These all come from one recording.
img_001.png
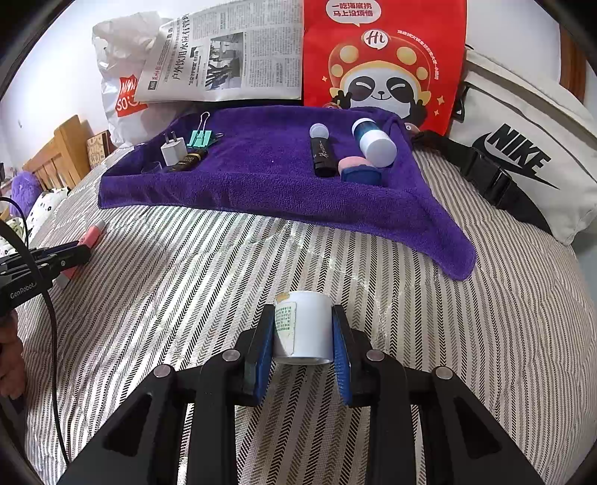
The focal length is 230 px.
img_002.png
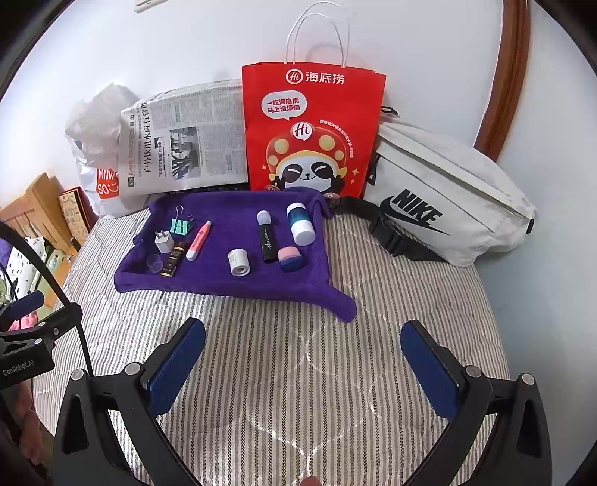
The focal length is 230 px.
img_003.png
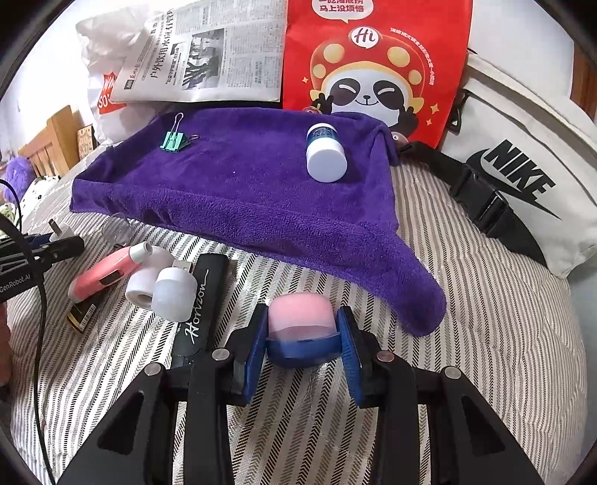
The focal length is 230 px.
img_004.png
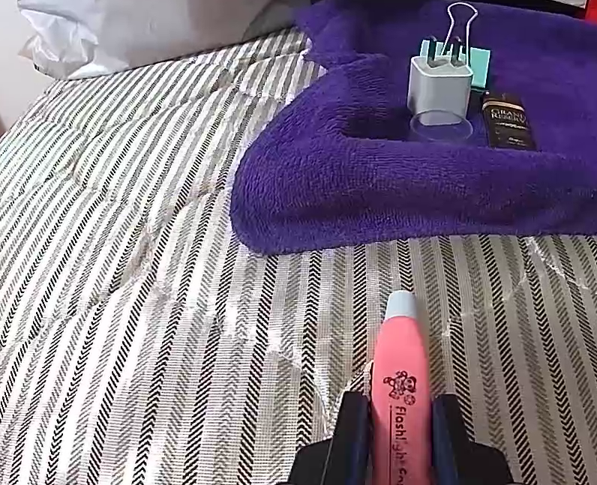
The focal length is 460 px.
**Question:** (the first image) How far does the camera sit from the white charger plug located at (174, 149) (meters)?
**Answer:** Approximately 0.231 m.

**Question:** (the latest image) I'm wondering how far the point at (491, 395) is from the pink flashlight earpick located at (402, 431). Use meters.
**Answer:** Roughly 0.034 m in a straight line.

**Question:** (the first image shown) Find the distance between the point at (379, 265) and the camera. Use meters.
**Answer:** Looks like 0.148 m.

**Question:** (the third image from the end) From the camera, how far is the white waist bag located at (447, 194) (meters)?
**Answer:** Looks like 0.311 m.

